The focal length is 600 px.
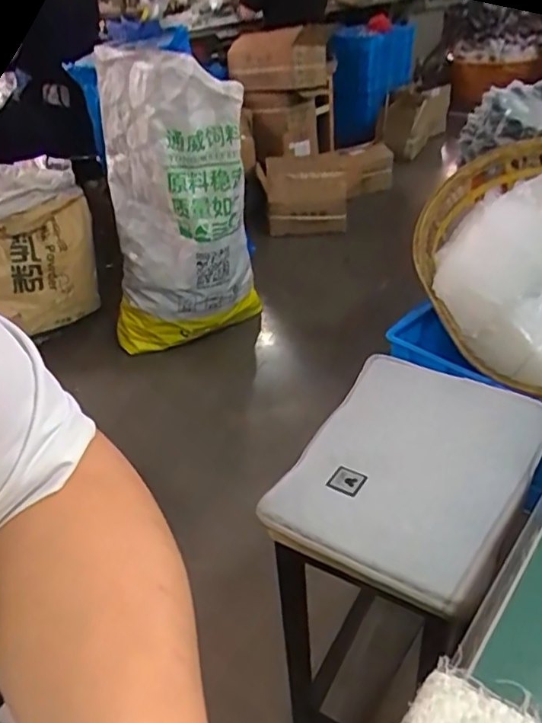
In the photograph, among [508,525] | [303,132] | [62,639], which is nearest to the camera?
[62,639]

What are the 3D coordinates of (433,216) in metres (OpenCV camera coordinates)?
(0.354, -0.315, 1.300)

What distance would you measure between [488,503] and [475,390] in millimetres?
215

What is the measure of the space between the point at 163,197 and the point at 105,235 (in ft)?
2.037

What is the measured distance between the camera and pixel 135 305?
1.844 meters

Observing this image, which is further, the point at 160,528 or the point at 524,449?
the point at 524,449

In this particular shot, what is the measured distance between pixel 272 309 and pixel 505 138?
0.988m

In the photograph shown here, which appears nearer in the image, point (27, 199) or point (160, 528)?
point (160, 528)

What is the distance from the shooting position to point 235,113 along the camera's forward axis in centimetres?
149.6

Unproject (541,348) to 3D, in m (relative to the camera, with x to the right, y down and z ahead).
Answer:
(0.545, -0.026, 1.203)

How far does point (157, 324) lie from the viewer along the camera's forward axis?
185.9 centimetres

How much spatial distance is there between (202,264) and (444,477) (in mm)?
1078

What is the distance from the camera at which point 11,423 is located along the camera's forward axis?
0.276 m

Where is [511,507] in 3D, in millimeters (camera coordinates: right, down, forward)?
(263, 159, 653)

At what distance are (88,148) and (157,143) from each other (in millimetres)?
794

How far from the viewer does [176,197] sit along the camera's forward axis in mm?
1563

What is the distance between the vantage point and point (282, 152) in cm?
257.9

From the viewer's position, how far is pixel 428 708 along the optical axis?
266 mm

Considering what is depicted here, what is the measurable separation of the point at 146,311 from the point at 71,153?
817 mm

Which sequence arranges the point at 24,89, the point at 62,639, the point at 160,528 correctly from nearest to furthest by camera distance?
the point at 62,639
the point at 160,528
the point at 24,89

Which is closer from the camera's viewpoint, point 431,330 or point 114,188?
point 431,330

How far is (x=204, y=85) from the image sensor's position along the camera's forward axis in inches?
57.10

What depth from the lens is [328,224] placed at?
2.523 meters
